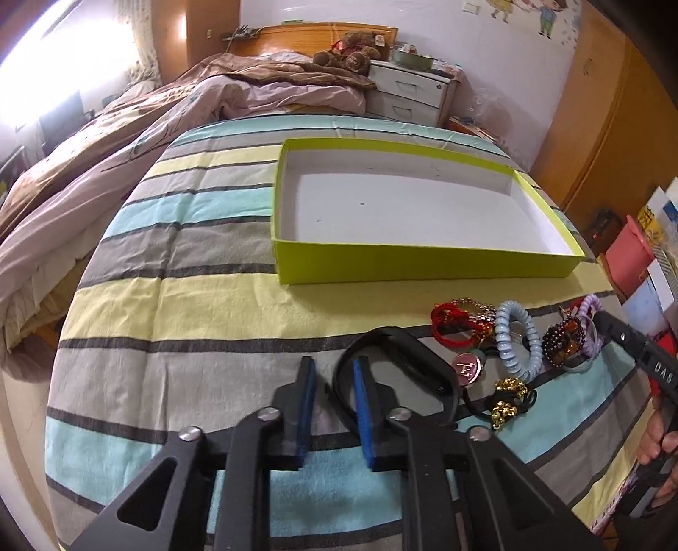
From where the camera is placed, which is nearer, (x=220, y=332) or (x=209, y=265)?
(x=220, y=332)

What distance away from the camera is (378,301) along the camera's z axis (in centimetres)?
15.4

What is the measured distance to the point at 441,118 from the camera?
1009mm

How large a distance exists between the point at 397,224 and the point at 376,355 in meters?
0.11

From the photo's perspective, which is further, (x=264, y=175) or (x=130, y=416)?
(x=264, y=175)

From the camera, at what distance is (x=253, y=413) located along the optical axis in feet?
0.25

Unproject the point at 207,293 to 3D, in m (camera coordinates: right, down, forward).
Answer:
(-0.078, -0.002, 0.144)

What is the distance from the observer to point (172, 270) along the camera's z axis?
150mm

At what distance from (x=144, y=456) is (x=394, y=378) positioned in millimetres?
139

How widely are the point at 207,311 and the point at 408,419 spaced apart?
0.396 feet

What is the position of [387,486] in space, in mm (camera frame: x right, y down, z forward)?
(23, 87, 95)

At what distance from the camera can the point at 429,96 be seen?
891 mm

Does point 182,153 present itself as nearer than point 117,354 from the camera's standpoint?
No

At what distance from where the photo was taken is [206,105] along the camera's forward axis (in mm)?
482

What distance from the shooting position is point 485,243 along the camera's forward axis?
0.20 meters

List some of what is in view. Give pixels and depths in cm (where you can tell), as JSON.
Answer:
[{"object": "black band", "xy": [407, 360]}, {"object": "green box", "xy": [424, 265], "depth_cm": 15.1}]

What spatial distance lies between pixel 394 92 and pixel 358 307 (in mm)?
1305

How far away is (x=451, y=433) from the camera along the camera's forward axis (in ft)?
0.23
